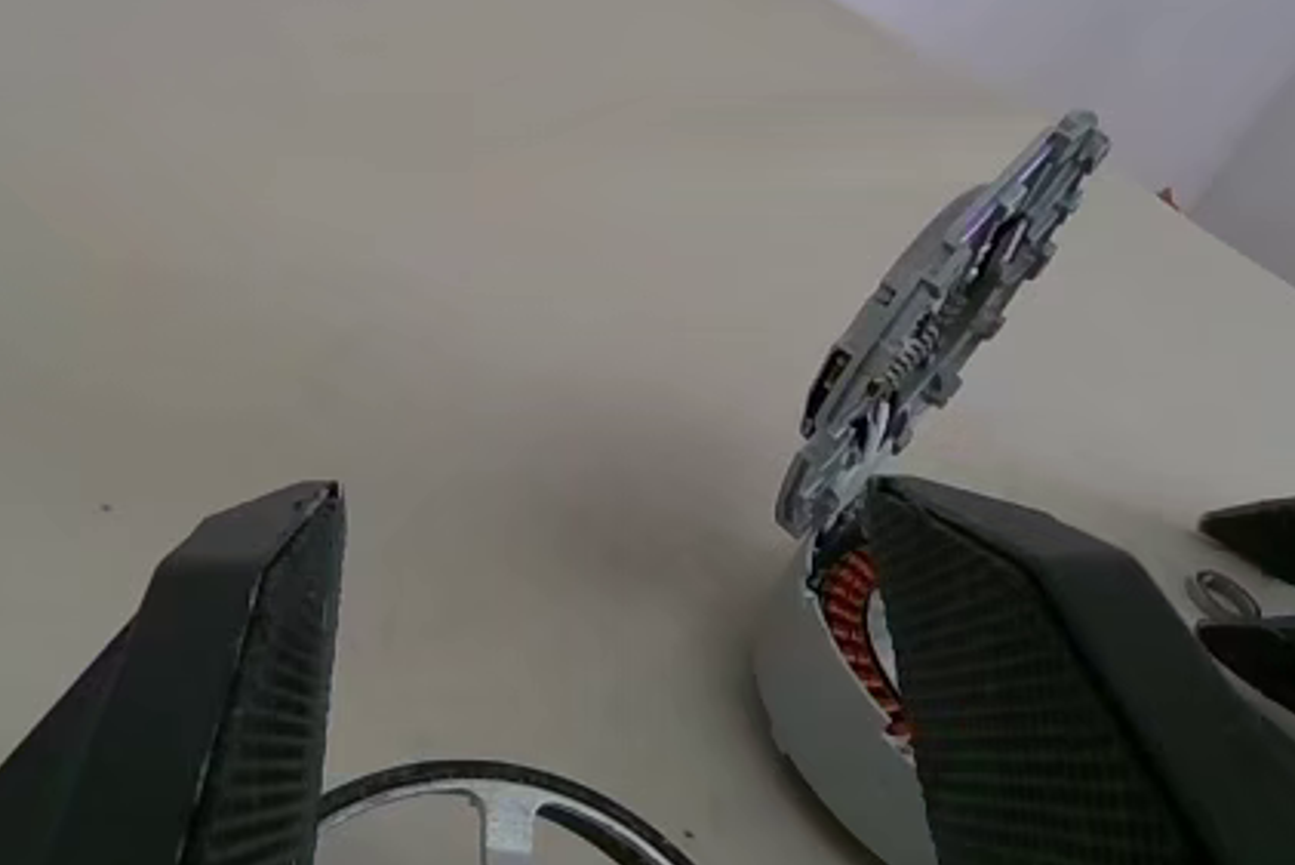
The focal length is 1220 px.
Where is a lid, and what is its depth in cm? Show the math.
Pixel: (976, 235)
Edge pixels: (783, 524), (1075, 116)
Span in the image = √((1075 − 783)² + (524 − 116)²) = 502 px
Real span ≈ 8.5 cm
Depth = focal length × real span / span in the image = 1220 × 8.5 / 502 = 20.7 cm
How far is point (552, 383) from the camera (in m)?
0.306
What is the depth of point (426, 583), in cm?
23.8
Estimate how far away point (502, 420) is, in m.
0.287
